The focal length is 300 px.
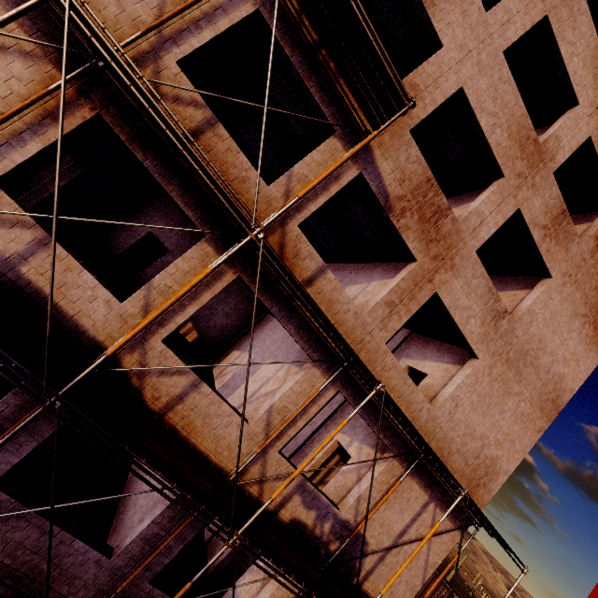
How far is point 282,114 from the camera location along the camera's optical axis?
928cm

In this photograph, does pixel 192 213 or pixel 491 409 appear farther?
pixel 491 409

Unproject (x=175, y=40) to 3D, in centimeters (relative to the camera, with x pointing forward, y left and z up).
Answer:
(592, 245, 512)

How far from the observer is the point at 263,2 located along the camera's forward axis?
6363 mm

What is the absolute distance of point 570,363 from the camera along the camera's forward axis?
11.0 meters

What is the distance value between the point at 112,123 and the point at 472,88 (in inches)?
360

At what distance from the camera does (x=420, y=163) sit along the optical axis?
804cm

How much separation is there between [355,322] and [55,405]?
20.5ft

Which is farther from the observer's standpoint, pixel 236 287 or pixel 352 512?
pixel 236 287

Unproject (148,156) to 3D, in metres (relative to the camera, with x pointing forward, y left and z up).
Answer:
(5.98, 3.02, 2.85)

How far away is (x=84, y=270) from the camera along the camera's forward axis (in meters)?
5.84

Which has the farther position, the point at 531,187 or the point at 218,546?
the point at 218,546

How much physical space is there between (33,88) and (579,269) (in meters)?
15.8

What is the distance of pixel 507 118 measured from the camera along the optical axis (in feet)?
29.0

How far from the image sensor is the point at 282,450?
12477 millimetres

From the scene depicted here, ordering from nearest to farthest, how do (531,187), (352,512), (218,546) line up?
(352,512), (531,187), (218,546)

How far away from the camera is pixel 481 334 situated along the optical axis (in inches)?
371

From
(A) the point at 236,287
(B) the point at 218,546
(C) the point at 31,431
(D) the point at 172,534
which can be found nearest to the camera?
(C) the point at 31,431

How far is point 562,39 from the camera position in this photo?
9203mm

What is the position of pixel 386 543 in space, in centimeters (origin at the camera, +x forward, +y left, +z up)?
(905, -265, -740)

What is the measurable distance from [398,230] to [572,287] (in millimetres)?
7591

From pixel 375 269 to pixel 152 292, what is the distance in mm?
7546

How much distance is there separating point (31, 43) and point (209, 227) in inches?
165
